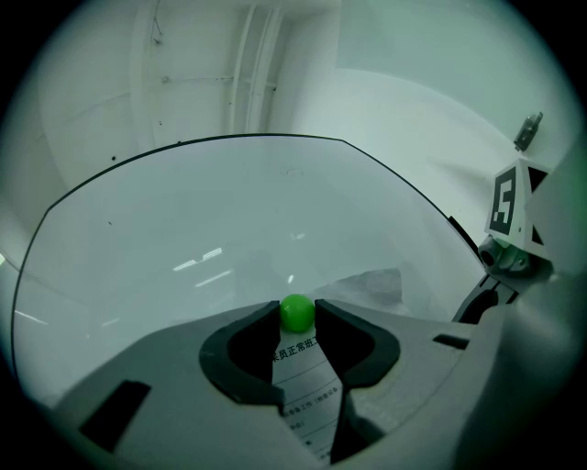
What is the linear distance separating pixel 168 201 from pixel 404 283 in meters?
0.335

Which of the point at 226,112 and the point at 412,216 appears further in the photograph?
the point at 226,112

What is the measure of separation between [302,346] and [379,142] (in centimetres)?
121.5

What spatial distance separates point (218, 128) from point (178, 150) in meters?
1.948

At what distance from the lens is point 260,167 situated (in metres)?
0.246

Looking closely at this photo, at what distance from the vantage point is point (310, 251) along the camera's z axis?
15.0 cm

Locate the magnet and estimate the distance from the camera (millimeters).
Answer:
[295, 312], 102 millimeters

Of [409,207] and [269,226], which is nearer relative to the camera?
[269,226]

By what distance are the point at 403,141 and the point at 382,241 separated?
1.001 meters

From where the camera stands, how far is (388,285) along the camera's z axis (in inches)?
5.52

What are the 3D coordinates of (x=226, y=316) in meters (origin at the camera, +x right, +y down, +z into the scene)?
(-0.062, 0.075, 0.107)

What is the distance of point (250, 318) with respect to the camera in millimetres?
69

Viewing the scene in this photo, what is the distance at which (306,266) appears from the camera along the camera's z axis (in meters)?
0.137

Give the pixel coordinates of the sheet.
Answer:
[307,367]

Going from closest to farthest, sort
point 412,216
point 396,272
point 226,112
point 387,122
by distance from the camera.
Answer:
point 396,272 → point 412,216 → point 387,122 → point 226,112

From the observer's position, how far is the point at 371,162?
447 millimetres

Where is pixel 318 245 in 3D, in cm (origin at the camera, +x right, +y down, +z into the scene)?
(2.8, 1.4, 15.7)

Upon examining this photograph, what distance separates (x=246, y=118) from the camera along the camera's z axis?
1.553 m

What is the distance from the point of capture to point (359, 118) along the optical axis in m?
0.858
